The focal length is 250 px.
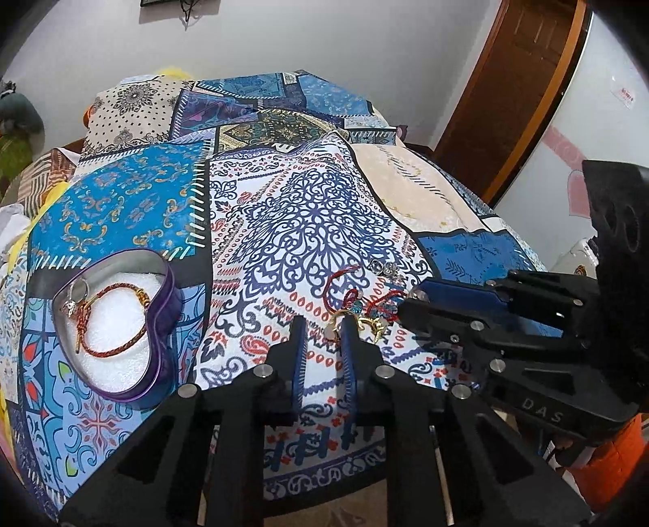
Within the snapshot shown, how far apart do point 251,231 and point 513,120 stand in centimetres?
192.0

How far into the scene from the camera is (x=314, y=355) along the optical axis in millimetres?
117

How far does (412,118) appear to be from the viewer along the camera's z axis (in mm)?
1702

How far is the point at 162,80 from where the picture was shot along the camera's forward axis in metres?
0.406

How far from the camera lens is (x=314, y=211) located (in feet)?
0.565

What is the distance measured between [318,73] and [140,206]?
1458 millimetres

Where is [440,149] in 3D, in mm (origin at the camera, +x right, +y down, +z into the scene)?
(1020, -992, 1893)

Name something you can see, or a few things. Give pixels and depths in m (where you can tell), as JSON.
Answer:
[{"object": "patterned bedspread", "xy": [308, 210], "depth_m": 0.172}, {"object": "purple heart-shaped tin", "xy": [164, 283], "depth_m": 0.126}, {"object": "red braided bracelet", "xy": [140, 298]}, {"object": "brown door", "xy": [527, 81]}]

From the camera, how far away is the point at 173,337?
13.5cm

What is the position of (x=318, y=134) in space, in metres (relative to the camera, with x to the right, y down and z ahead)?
(-0.013, -0.231, 0.413)

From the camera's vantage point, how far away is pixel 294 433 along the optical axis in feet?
0.281

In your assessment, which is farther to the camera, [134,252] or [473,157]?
[473,157]

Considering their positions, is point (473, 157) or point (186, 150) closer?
point (186, 150)

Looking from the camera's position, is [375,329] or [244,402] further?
[375,329]

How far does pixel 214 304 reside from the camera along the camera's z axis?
0.475 ft

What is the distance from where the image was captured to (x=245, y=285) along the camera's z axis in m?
0.131

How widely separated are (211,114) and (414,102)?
5.613 feet

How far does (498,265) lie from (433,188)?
13.3 cm
